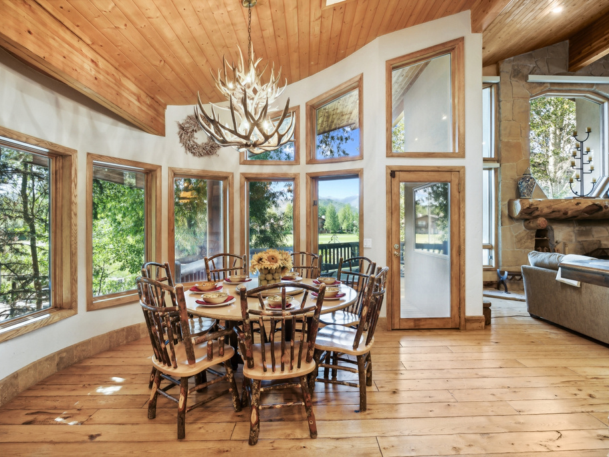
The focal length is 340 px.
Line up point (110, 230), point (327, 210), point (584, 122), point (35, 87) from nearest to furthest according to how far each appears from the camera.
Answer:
point (35, 87)
point (110, 230)
point (327, 210)
point (584, 122)

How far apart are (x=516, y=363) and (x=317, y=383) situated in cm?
187

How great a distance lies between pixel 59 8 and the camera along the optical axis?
2.29 metres

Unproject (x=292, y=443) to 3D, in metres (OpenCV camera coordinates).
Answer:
(-0.07, 1.25, 1.96)

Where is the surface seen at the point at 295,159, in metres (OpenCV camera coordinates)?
(-0.12, -0.96, 4.68)

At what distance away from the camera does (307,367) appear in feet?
6.73

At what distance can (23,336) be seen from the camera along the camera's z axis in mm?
2685

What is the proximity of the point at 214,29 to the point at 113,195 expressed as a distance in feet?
6.84

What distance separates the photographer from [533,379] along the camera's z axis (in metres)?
2.72

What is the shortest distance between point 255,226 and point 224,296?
245cm

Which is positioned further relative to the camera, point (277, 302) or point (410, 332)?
point (410, 332)

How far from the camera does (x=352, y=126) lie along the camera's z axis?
4.34 meters

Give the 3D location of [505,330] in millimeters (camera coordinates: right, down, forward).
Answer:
(2457, 1240, 4041)

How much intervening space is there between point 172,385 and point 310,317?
1.10 metres

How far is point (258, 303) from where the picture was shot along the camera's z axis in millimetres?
2356

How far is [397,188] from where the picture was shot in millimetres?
4053

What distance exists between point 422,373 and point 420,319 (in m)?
1.28

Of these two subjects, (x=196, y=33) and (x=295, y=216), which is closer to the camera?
(x=196, y=33)

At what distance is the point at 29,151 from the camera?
2.89 metres

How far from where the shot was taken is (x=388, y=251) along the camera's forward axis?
4032 mm

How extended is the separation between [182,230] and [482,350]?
375 cm

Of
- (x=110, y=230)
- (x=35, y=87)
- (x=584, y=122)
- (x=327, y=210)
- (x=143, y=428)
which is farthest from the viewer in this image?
(x=584, y=122)

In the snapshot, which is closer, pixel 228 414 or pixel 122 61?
pixel 228 414
